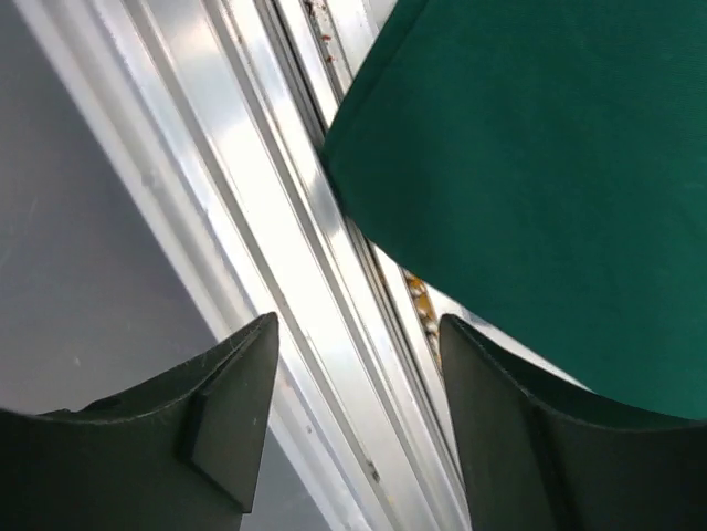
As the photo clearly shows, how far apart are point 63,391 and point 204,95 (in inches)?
8.50

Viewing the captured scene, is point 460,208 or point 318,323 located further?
point 318,323

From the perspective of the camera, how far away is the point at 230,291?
22.1 centimetres

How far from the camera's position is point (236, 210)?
201 millimetres

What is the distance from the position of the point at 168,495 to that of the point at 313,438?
207mm

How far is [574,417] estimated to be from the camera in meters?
0.063

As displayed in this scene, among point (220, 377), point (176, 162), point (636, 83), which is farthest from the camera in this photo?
point (176, 162)

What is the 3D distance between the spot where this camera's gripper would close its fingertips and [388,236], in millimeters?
61

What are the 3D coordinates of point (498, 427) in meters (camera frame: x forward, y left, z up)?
(0.084, -0.026, -0.030)

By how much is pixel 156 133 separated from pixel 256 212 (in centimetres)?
5.5

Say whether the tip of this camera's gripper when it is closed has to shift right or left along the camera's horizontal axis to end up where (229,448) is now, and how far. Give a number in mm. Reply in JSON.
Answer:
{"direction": "left", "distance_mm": 27}

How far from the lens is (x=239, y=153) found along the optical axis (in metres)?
0.189

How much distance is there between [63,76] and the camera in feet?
0.601

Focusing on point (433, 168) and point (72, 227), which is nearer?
point (433, 168)

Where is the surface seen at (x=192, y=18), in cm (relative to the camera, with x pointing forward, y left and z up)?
(16.7, 6.6, 9.9)

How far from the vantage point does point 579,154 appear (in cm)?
17.1

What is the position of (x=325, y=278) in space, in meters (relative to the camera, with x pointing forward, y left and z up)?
(0.211, 0.018, -0.003)

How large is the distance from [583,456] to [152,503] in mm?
61

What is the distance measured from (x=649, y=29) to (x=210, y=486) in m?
0.191

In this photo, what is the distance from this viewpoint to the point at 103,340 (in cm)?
24.9

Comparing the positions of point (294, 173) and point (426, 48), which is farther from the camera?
point (294, 173)

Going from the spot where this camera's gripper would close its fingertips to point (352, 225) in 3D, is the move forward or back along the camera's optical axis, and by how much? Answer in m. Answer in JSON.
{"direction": "forward", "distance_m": 0.052}

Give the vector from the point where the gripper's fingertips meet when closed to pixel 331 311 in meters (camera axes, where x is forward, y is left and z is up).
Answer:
(0.070, 0.014, -0.002)

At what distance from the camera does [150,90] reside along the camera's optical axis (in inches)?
7.14

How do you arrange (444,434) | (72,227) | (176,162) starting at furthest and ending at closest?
(444,434) → (72,227) → (176,162)

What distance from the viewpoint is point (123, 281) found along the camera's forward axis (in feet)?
0.748

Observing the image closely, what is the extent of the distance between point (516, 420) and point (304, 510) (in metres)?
0.268
